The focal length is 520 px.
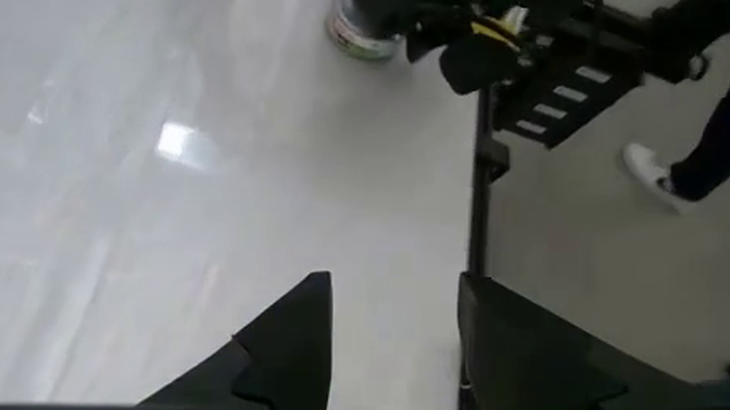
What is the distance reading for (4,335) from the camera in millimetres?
339

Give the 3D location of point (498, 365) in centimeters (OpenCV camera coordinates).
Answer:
(2.1, 2.6, 8.3)

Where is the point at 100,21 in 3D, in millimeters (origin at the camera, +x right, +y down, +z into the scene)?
(-241, -166, 460)

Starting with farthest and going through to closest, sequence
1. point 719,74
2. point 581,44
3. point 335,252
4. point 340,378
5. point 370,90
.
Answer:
point 719,74
point 581,44
point 370,90
point 335,252
point 340,378

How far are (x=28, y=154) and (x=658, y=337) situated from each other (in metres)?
1.737

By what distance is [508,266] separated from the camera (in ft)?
5.078

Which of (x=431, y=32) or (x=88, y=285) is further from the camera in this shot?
(x=431, y=32)

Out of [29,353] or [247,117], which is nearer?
[29,353]

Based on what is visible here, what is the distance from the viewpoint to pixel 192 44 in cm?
48.1

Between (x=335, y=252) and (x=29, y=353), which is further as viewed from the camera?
(x=335, y=252)

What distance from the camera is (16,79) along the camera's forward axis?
0.413 metres

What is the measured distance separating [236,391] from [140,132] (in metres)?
0.417

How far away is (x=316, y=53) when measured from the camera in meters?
0.523

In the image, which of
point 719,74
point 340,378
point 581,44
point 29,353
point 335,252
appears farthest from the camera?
point 719,74

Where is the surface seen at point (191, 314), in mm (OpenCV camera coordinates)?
(-131, 82, 383)

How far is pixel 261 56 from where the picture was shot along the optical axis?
0.500 metres

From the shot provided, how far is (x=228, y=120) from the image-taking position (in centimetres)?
45.9

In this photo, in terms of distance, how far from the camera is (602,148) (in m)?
1.870

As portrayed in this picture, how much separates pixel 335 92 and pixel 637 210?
1608 mm

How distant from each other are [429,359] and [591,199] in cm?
150.5

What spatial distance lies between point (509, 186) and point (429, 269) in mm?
1283

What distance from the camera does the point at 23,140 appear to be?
0.395 m

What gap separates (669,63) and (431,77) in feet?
1.114
